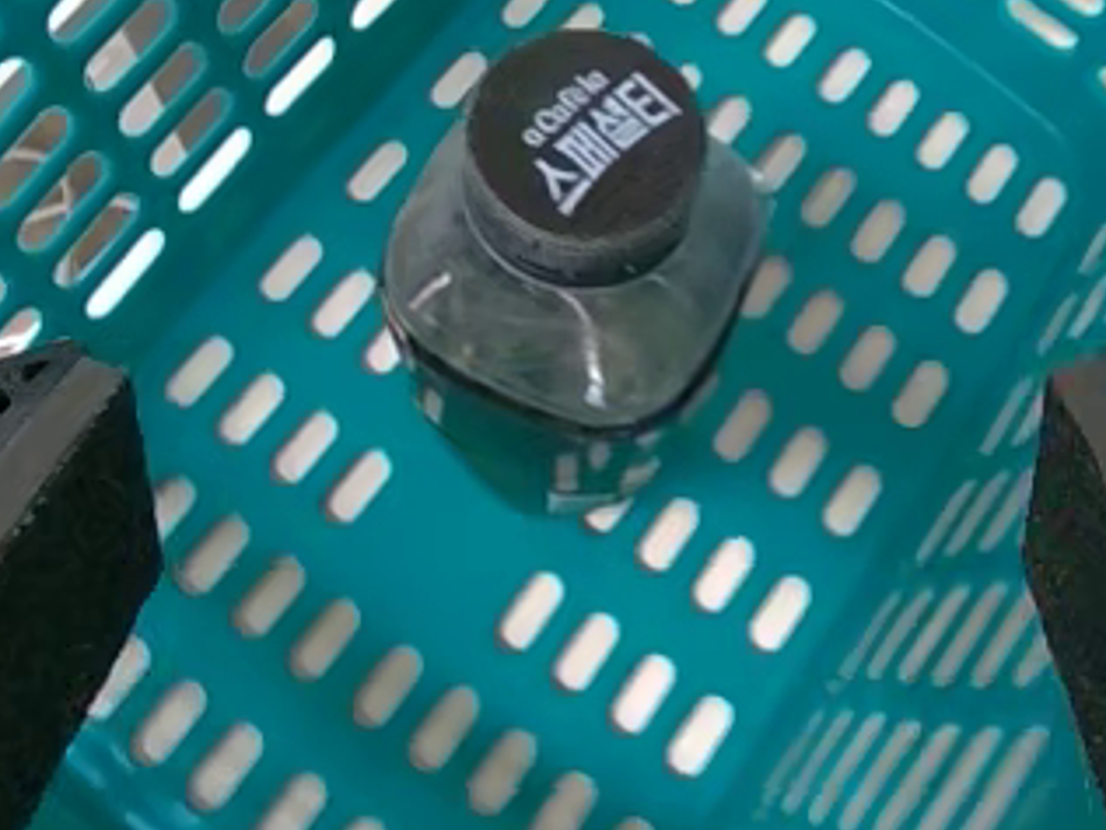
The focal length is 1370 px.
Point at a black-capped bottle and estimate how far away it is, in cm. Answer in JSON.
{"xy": [579, 232], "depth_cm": 21.2}
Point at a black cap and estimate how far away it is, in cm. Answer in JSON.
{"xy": [586, 134], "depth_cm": 21.8}
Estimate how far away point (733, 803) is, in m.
0.34
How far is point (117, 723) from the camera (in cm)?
33.4
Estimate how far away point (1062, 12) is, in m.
0.39
